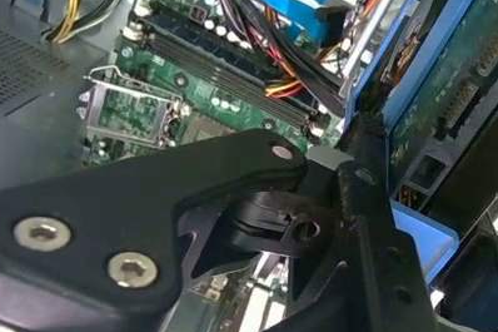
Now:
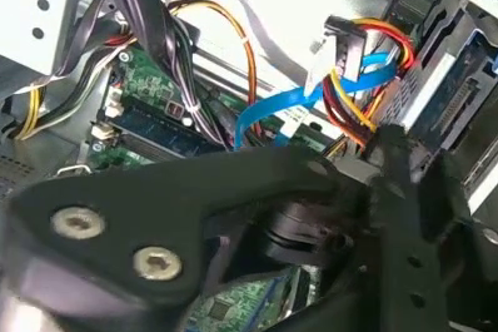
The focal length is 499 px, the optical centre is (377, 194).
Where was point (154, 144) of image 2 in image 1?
[181, 41]
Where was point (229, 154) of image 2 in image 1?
on the gripper
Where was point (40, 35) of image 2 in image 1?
out of view
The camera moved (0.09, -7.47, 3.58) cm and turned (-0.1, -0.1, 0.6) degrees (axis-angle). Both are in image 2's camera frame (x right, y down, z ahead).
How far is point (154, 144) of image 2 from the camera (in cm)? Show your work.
In image 1: (181, 41)
Lens distortion: small
Without the rotation = (181, 41) rotated by (0.1, 0.1, -0.6) degrees = (180, 42)
Disparity in y = 42 − 144 = -102 px
Pixels from centre = 42 − 194 = -152 px
Depth = (focal length × move down − pixels from centre × move ahead) / disparity = (499 × (-7.47) − (-152) × 3.58) / (-102) = (-3727.53 − (-544.16)) / (-102) = -3183.37 / (-102) = 31.2 cm
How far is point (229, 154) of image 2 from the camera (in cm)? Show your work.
In image 1: it moves with the camera, so can't triangulate
Depth ≈ 9.9 cm
